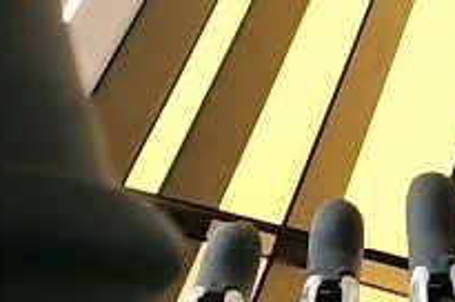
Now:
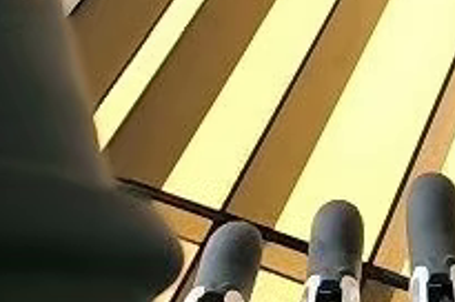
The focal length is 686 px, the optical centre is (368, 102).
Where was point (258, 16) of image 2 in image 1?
[292, 29]
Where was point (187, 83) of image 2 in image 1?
[234, 101]
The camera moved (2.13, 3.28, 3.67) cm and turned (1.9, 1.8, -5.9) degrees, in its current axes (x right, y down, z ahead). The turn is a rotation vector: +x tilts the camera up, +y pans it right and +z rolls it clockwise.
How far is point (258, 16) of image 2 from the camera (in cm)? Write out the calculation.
Match in image 1: (292, 29)
Lens distortion: small
Corrected for the turn = (292, 29) rotated by (-1.9, -1.8, 5.9) degrees = (277, 43)
Disparity in y = 43 − 16 = 27 px
Pixels from centre = 43 − 102 = -59 px
Depth = (focal length × move down − pixels from centre × move ahead) ÷ disparity = (686 × 3.28 − (-59) × 3.67) ÷ 27 = (2250.08 − (-216.53)) ÷ 27 = 2466.61 ÷ 27 = 91.4 cm
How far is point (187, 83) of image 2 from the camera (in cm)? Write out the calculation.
Match in image 1: (234, 101)
Lens distortion: small
Corrected for the turn = (234, 101) rotated by (-1.9, -1.8, 5.9) degrees = (211, 109)
Disparity in y = 109 − 83 = 26 px
Pixels from centre = 109 − 102 = 7 px
Depth = (focal length × move down − pixels from centre × move ahead) ÷ disparity = (686 × 3.28 − 7 × 3.67) ÷ 26 = (2250.08 − 25.69) ÷ 26 = 2224.39 ÷ 26 = 85.6 cm
